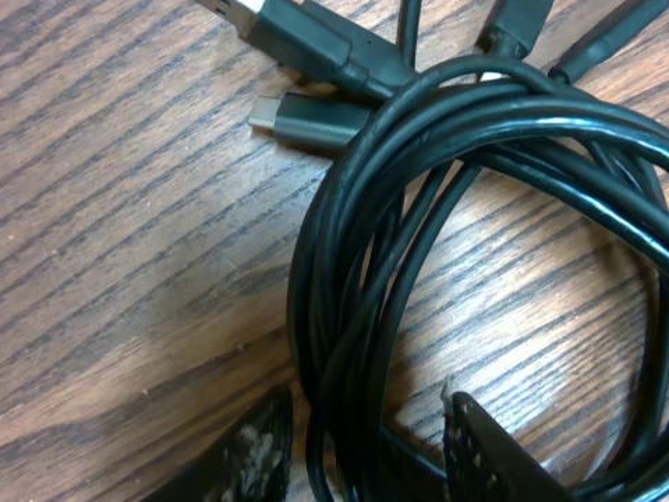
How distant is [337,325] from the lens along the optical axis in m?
0.100

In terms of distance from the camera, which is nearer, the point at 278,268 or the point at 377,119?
the point at 377,119

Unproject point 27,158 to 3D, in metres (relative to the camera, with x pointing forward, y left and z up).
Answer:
(0.114, 0.073, 0.022)

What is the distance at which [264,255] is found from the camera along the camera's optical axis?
113 mm

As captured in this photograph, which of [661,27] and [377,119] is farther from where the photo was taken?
[661,27]

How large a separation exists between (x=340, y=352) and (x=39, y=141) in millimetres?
88

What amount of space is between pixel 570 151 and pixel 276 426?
0.259 feet

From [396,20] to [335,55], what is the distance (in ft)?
0.111

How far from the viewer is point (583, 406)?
110mm

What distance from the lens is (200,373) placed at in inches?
4.40

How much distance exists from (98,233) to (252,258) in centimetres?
3.7

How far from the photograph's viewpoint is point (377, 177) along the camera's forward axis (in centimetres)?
9.4

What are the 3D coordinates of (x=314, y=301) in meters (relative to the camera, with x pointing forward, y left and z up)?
(0.098, 0.004, -0.011)

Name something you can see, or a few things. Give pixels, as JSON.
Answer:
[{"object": "coil", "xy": [556, 140]}]

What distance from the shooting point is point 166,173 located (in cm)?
11.3

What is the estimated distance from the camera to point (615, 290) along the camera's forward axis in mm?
111

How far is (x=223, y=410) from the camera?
111 millimetres
